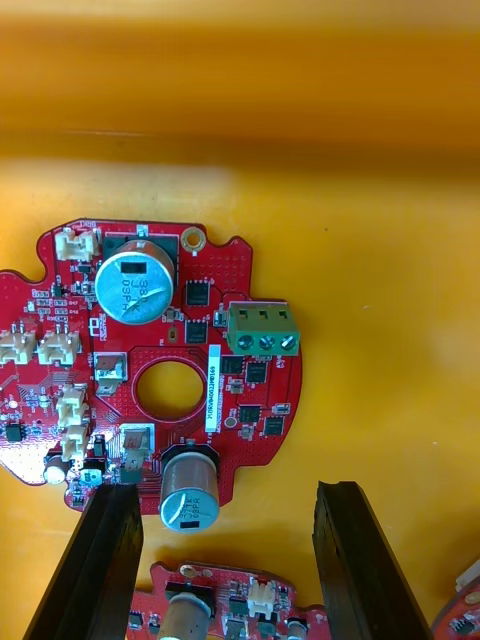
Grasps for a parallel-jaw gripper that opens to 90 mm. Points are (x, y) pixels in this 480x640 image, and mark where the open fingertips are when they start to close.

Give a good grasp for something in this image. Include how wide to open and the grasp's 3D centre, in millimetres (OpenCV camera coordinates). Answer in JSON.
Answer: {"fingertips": [[256, 375], [263, 262]], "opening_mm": 31, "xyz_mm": [7, 3, 101]}

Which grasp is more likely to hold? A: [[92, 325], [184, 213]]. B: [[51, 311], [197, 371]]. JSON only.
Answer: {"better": "A", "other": "slips"}

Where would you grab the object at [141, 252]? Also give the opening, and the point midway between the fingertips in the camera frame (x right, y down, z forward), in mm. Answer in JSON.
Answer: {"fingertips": [[59, 240], [214, 306]], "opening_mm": 39, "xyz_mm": [-21, -8, 93]}

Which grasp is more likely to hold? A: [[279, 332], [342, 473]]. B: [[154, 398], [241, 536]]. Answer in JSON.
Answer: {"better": "B", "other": "misses"}

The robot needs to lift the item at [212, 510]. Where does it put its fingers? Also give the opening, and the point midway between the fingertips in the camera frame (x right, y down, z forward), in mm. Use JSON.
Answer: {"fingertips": [[122, 482], [251, 475]], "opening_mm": 38, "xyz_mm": [-12, 50, 115]}

